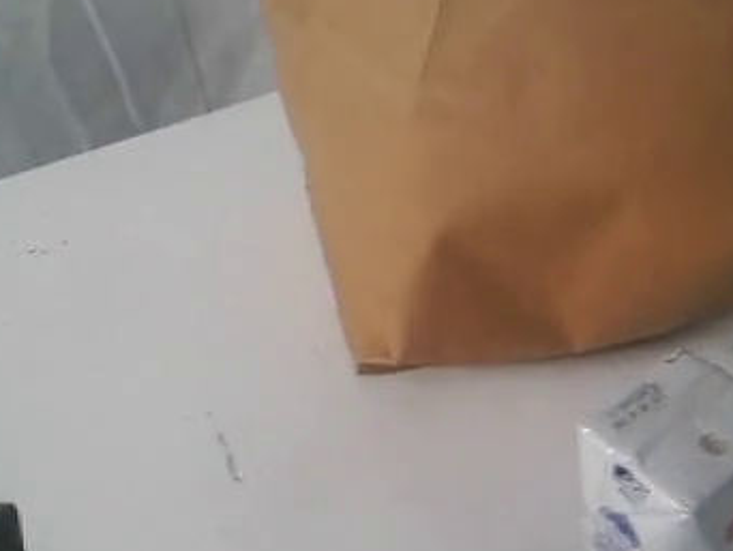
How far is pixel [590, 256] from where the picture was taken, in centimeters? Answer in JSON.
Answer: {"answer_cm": 39.5}
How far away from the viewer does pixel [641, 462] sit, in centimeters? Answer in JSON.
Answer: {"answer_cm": 27.6}
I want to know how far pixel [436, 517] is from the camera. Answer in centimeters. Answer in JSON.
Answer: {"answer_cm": 39.1}
